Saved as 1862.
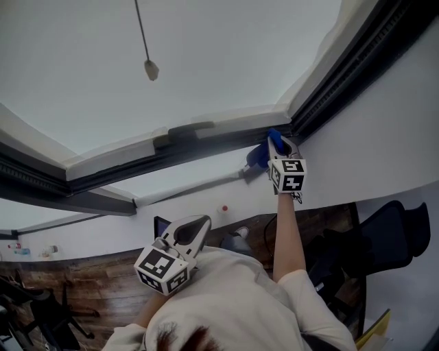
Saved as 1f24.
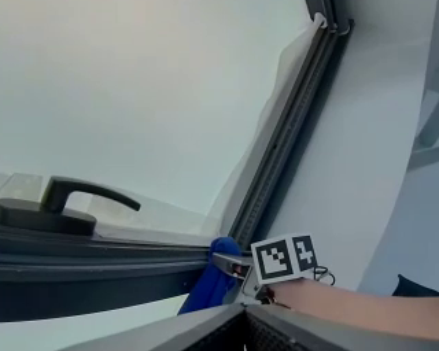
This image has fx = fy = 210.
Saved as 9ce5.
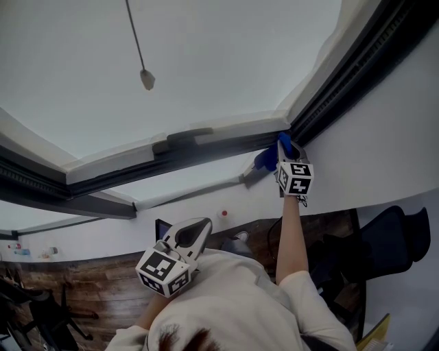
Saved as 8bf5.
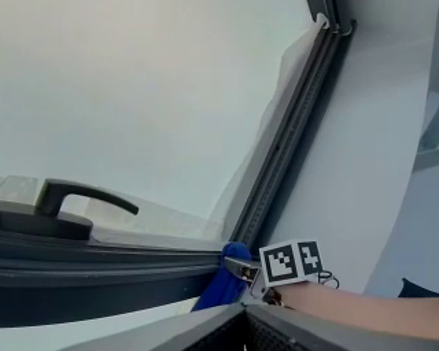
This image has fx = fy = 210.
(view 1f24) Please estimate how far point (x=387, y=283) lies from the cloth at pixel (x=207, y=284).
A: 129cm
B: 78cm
A
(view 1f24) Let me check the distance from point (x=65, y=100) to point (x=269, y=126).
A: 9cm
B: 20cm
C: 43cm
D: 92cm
C
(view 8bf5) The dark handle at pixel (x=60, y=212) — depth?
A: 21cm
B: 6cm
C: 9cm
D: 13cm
A
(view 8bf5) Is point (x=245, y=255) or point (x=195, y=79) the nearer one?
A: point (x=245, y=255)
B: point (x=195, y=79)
B
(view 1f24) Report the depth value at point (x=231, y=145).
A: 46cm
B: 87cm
A
